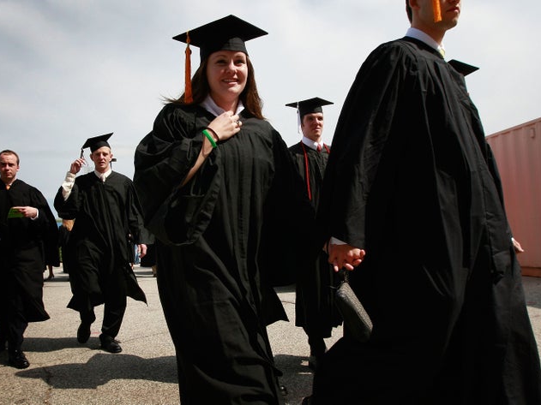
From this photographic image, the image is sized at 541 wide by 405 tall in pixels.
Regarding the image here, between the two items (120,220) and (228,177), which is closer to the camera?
(228,177)

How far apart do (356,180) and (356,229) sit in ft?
0.66

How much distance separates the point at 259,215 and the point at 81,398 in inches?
79.6

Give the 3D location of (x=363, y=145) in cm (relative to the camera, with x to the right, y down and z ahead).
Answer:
(38, -23, 210)

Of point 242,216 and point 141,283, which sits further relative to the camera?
point 141,283

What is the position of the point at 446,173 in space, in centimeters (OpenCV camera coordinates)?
(70, -12, 207)

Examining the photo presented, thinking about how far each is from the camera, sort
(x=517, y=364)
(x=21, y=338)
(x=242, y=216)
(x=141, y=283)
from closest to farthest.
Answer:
(x=517, y=364), (x=242, y=216), (x=21, y=338), (x=141, y=283)

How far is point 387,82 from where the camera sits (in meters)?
2.16

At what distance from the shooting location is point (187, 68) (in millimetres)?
2947

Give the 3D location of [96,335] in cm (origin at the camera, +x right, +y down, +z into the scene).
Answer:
(-200, 153, 586)

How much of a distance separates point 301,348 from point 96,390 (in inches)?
71.2

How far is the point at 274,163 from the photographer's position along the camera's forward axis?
2720mm

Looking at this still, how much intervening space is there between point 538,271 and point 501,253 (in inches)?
314

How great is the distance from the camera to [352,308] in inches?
79.4

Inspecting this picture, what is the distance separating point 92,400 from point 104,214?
2.31 m

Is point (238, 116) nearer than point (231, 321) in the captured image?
No

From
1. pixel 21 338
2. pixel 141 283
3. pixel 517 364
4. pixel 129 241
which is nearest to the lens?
pixel 517 364

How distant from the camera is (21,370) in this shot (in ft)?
14.3

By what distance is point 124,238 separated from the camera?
5.43 meters

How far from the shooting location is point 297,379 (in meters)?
3.74

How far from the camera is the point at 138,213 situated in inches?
221

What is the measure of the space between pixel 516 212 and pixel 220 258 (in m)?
8.44

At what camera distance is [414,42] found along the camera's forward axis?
2.38m
